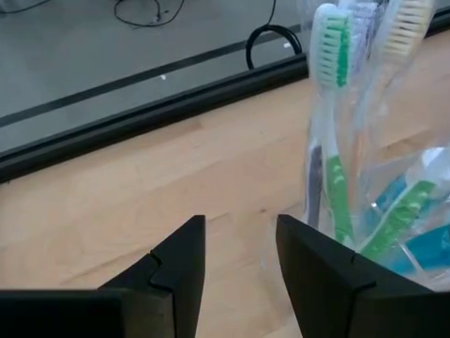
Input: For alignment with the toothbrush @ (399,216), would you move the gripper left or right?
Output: Right.
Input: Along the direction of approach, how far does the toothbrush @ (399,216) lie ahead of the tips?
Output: Around 4.5 centimeters.
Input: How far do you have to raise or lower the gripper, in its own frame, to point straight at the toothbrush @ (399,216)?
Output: Down by 2.1 centimeters.
